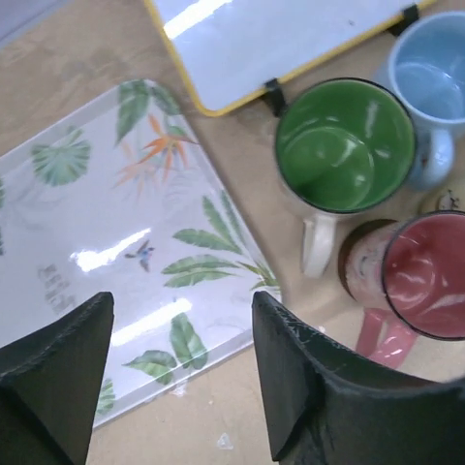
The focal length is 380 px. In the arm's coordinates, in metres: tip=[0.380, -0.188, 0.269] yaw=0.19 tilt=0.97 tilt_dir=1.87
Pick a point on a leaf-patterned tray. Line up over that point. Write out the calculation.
Leaf-patterned tray: pixel (111, 202)
Going straight down, the gripper lands at: (231, 289)
Gap right in the image ~ -0.130 m
Gap up in the image ~ 0.094 m
Image right, in the arm's axes = (cos(yaw), sin(yaw)) = (cos(0.19), sin(0.19)) = (0.982, 0.189)
Image up, in the arm's axes = (-sin(yaw), cos(yaw)) = (-0.189, 0.982)
Move = gap right * image right + gap up * image up = -0.130 * (0.982, 0.189) + 0.094 * (-0.189, 0.982) = (-0.145, 0.068) m
Goal = tip + move = (0.380, -0.188) + (-0.145, 0.068) = (0.235, -0.120) m
Length of the move = sqrt((-0.145)**2 + 0.068**2) = 0.160 m
Lined up before moving (within 0.02 m)? 0.160 >= 0.02, so no
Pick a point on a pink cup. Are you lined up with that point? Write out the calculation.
Pink cup: pixel (427, 275)
Going straight down, the gripper lands at: (231, 289)
Gap right in the image ~ 0.163 m
Gap up in the image ~ 0.012 m
Image right, in the arm's axes = (cos(yaw), sin(yaw)) = (cos(0.19), sin(0.19)) = (0.982, 0.189)
Image up, in the arm's axes = (-sin(yaw), cos(yaw)) = (-0.189, 0.982)
Move = gap right * image right + gap up * image up = 0.163 * (0.982, 0.189) + 0.012 * (-0.189, 0.982) = (0.158, 0.043) m
Goal = tip + move = (0.380, -0.188) + (0.158, 0.043) = (0.538, -0.145) m
Length of the move = sqrt(0.158**2 + 0.043**2) = 0.164 m
Lined up (within 0.02 m)? 0.164 >= 0.02, so no
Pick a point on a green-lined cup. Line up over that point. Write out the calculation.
Green-lined cup: pixel (346, 138)
Going straight down, the gripper lands at: (231, 289)
Gap right in the image ~ 0.106 m
Gap up in the image ~ 0.130 m
Image right, in the arm's axes = (cos(yaw), sin(yaw)) = (cos(0.19), sin(0.19)) = (0.982, 0.189)
Image up, in the arm's axes = (-sin(yaw), cos(yaw)) = (-0.189, 0.982)
Move = gap right * image right + gap up * image up = 0.106 * (0.982, 0.189) + 0.130 * (-0.189, 0.982) = (0.080, 0.148) m
Goal = tip + move = (0.380, -0.188) + (0.080, 0.148) = (0.460, -0.040) m
Length of the move = sqrt(0.080**2 + 0.148**2) = 0.168 m
Lined up before moving (within 0.02 m)? 0.168 >= 0.02, so no
